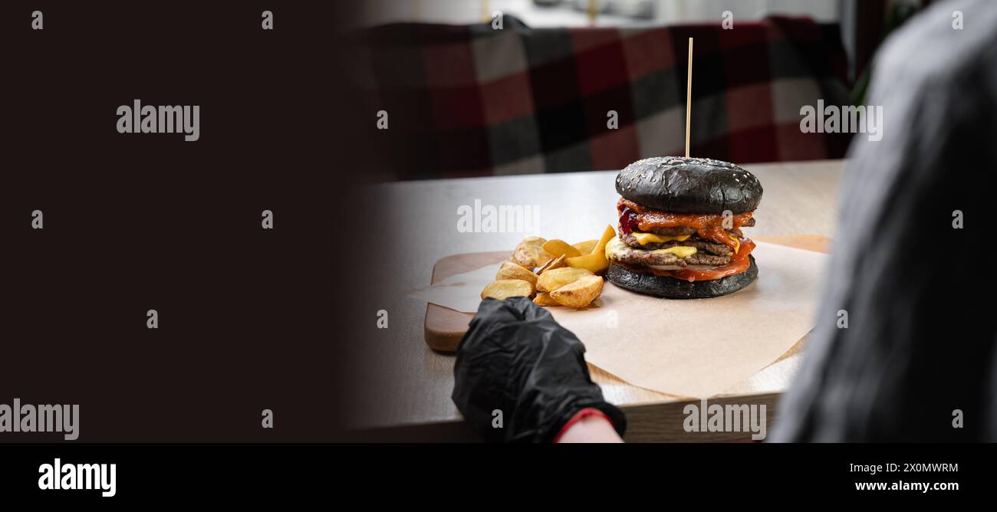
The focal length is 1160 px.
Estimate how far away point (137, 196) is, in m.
0.581
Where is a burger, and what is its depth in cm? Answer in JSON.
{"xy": [684, 228], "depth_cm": 90.6}
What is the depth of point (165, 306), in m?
0.573
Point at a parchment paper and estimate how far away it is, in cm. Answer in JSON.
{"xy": [692, 326], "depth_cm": 86.4}
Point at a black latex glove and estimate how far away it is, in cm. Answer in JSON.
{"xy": [524, 375], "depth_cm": 73.3}
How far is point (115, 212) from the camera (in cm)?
57.4
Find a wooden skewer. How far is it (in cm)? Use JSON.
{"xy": [688, 96], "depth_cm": 94.1}
